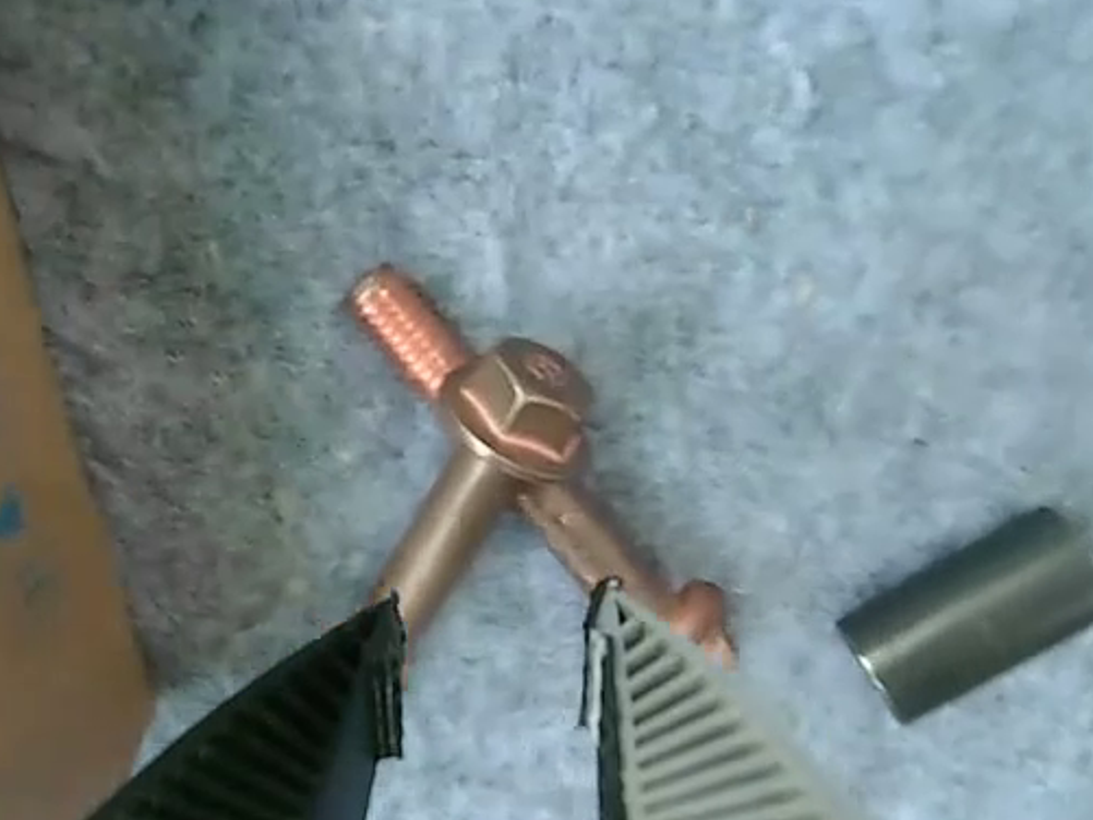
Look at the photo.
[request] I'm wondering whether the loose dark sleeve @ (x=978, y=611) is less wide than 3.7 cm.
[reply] yes
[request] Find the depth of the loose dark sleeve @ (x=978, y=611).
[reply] roughly 5.5 in
